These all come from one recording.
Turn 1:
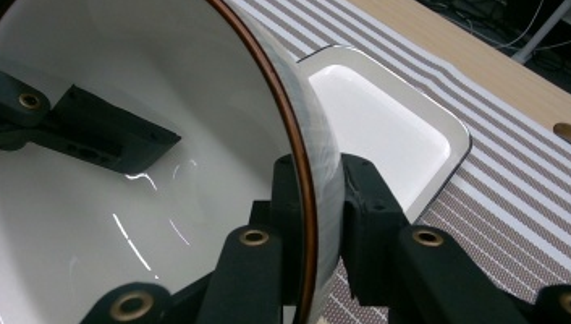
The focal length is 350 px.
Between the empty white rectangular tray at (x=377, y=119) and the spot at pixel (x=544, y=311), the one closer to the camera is the spot at pixel (x=544, y=311).
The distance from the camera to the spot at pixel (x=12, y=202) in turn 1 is 14.5 cm.
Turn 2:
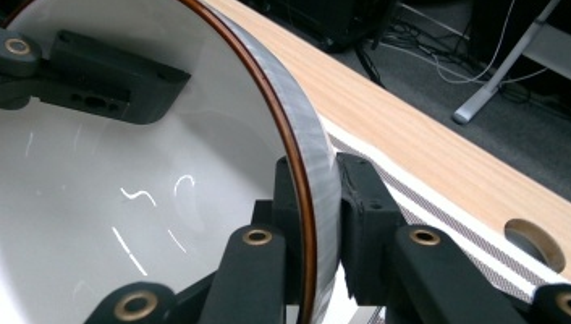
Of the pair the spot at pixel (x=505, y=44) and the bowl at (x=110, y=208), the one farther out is the spot at pixel (x=505, y=44).
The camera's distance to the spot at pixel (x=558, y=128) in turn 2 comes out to 169.0 cm.
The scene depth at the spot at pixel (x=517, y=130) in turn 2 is 159.6 cm.
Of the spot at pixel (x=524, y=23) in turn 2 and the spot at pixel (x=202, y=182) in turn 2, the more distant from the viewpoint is the spot at pixel (x=524, y=23) in turn 2.
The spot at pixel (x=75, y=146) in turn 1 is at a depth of 12.0 cm.
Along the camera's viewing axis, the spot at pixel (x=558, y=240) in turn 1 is 26.0 cm out.
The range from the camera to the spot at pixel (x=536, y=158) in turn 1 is 31.4 cm.
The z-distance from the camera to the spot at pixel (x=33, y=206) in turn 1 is 15.2 cm.
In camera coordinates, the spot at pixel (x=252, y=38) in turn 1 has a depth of 7.5 cm.
